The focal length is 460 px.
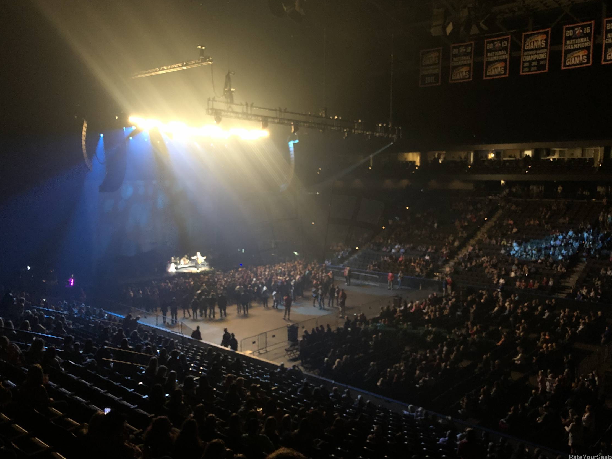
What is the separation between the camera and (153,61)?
17.5 m

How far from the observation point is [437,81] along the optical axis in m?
16.8

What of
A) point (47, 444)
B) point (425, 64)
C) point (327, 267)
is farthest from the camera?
point (327, 267)

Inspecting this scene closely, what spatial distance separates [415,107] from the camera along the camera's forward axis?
31090 mm

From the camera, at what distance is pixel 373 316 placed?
1951 cm

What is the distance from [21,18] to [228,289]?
12.8 meters

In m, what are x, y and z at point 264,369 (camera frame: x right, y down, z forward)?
(-1.04, 3.51, 11.65)

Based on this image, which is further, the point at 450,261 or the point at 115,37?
the point at 450,261

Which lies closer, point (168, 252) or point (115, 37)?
point (115, 37)

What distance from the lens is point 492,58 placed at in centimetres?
1514

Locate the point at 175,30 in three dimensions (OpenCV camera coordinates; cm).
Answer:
(-469, -716, 1668)

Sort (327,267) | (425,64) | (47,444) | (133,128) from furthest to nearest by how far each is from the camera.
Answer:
(327,267)
(133,128)
(425,64)
(47,444)

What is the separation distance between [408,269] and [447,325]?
29.7 feet

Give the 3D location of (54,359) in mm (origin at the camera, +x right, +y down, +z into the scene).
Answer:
(-3573, 1854, 6650)

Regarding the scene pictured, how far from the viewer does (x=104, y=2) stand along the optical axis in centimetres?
1380

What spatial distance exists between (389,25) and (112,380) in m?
20.5

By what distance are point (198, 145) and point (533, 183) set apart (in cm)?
2125

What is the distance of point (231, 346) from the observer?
46.0 ft

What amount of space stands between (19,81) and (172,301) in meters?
9.43

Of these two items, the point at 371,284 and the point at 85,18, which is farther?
the point at 371,284

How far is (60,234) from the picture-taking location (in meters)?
22.7

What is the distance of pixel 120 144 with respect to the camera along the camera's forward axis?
21.9 metres

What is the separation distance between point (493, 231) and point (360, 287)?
8163mm
